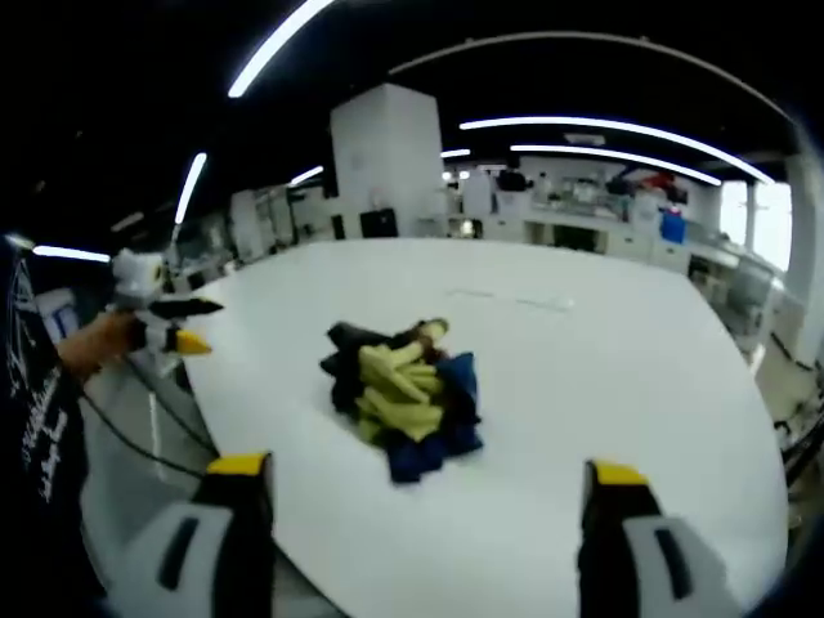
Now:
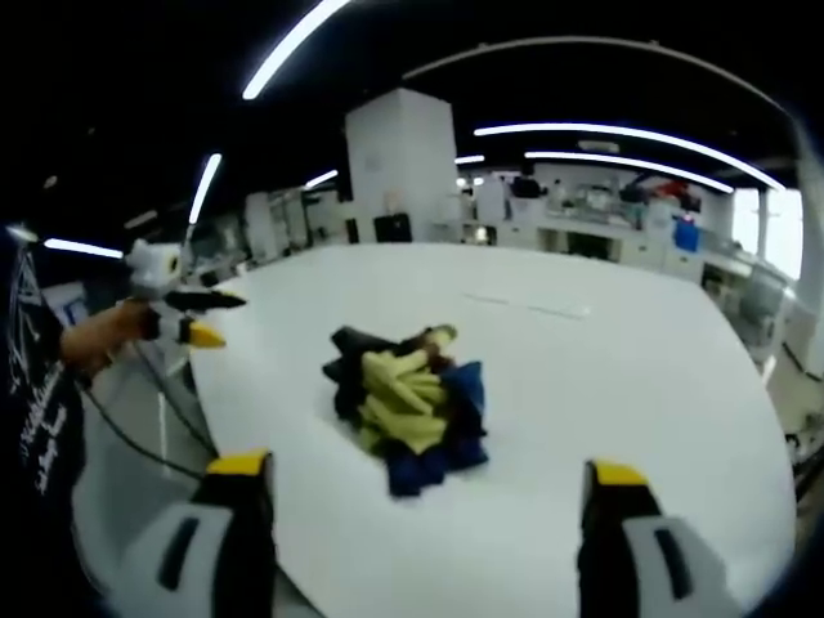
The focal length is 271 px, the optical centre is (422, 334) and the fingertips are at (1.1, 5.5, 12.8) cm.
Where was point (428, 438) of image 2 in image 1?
[426, 426]
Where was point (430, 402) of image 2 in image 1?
[427, 391]
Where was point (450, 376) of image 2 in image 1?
[444, 367]
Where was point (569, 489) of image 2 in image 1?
[568, 484]
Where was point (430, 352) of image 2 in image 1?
[425, 344]
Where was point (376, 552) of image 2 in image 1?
[380, 539]
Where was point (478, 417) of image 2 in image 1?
[472, 405]
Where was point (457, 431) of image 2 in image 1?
[453, 419]
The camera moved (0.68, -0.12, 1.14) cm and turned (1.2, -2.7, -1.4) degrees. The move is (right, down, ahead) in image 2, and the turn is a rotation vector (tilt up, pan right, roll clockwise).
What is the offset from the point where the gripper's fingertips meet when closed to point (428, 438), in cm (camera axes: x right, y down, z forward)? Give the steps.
Match in image 1: (426, 426)
Lens distortion: small
With the camera's turn undone = (426, 426) rotated by (-1.2, 2.7, 1.4) degrees = (437, 433)
Disparity in x = 437 - 428 = 9 px, too small to triangulate
Estimated depth ≈ 22.6 cm
Right of the camera ≈ 0.5 cm
Down from the camera ≈ 9.1 cm
From the fingertips = (right, down, depth) - fingertips = (0.5, 9.1, 22.6) - (1.1, 5.5, 12.8) = (-0.6, 3.6, 9.8) cm
Between the fingers? no
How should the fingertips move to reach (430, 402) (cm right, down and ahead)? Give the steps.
Match in image 1: (427, 391)
Lens distortion: small
With the camera's turn undone = (427, 391) rotated by (-1.2, 2.7, 1.4) degrees = (438, 397)
Disparity in x = 438 - 430 = 8 px, too small to triangulate
Estimated depth ≈ 24.3 cm
Right of the camera = (x - centre x) × depth / focal length = (430 - 422) × 24.3 / 271 = 0.7 cm
Down from the camera = (y - centre y) × depth / focal length = (402 - 334) × 24.3 / 271 = 6.1 cm
From the fingertips = (right, down, depth) - fingertips = (0.7, 6.1, 24.3) - (1.1, 5.5, 12.8) = (-0.4, 0.6, 11.5) cm
Between the fingers? no
